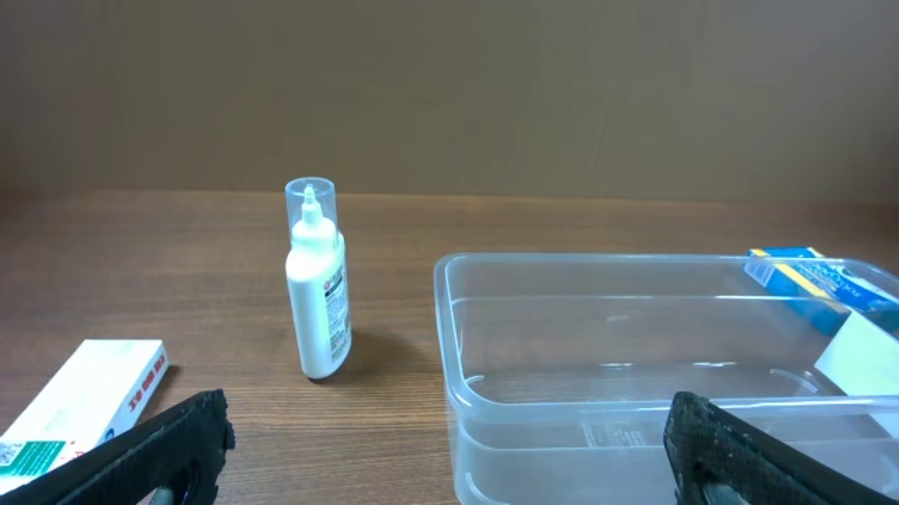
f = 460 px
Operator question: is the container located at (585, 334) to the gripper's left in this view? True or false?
false
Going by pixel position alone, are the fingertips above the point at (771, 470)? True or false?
True.
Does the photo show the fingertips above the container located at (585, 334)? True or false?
False.
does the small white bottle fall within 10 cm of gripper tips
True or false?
false
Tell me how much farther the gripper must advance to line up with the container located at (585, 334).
The remaining forward travel before the fingers are even with the container located at (585, 334) is 20.6 cm.
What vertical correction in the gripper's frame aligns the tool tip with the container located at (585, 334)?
In the gripper's own frame, the vertical correction needed to align with the container located at (585, 334) is 13.1 cm down.
